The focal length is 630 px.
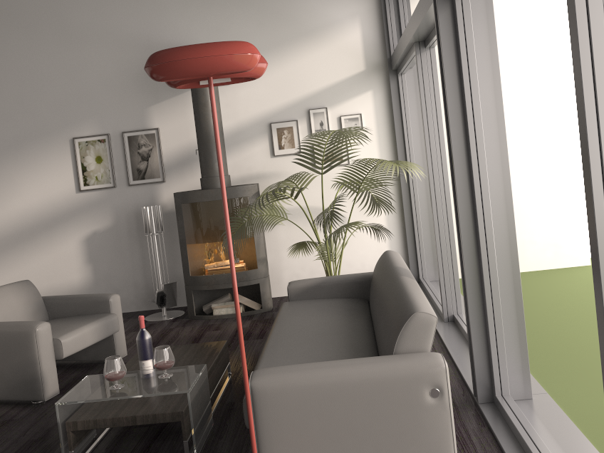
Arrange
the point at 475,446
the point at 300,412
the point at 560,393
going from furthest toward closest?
the point at 560,393 → the point at 475,446 → the point at 300,412

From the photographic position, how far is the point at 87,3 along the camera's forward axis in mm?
6548

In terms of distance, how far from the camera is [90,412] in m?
3.33

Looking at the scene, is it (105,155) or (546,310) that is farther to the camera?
(105,155)

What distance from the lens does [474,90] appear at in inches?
125

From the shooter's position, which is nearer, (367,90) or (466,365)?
(466,365)

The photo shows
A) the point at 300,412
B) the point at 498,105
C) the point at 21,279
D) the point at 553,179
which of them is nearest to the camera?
the point at 300,412

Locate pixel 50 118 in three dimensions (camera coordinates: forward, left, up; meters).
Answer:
(6.71, 2.68, 1.15)

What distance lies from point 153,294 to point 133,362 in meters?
2.80

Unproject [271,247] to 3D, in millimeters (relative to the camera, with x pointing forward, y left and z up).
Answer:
(6715, 327, -219)

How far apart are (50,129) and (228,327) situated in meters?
2.98

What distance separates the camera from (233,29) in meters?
6.48

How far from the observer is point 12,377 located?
14.1ft

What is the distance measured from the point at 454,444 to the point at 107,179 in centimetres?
509

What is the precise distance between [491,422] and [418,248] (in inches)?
133

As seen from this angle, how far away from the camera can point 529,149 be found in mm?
6436

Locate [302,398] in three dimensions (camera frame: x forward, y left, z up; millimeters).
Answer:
(2650, -2, -706)

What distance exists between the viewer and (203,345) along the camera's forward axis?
4.31 metres

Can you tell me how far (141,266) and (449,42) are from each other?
4.60 meters

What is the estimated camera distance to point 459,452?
116 inches

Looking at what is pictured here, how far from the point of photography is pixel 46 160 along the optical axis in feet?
22.2

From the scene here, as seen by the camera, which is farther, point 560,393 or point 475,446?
point 560,393

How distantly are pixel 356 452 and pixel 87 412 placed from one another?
149 cm
